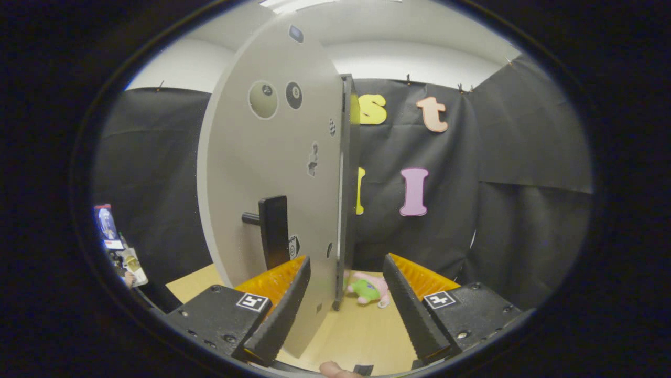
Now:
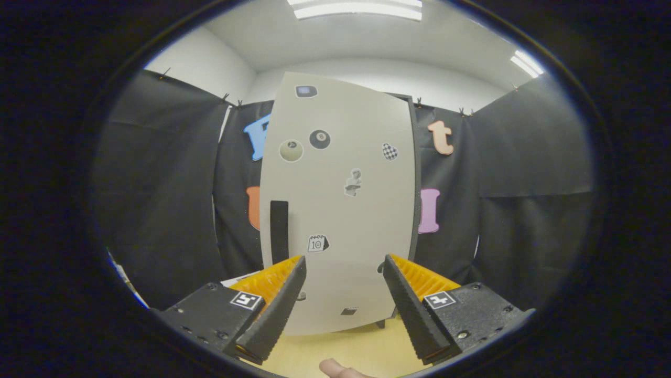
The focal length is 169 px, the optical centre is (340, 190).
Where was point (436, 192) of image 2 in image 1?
[424, 172]
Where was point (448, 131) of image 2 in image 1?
[442, 108]
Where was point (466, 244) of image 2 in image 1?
[461, 232]
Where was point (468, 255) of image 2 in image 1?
[464, 244]
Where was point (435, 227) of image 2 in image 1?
[422, 210]
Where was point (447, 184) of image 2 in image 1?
[438, 164]
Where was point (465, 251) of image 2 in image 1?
[460, 240]
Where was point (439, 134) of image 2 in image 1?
[429, 110]
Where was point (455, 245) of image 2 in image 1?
[448, 233]
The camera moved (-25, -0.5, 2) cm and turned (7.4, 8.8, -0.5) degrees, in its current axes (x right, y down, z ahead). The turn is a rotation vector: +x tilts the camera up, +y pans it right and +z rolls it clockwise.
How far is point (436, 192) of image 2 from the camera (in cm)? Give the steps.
Match in image 1: (424, 172)
Lens distortion: too large to triangulate
Estimated depth ≈ 92.5 cm
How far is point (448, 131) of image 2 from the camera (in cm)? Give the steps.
Match in image 1: (442, 108)
Lens distortion: too large to triangulate
Estimated depth ≈ 93.6 cm
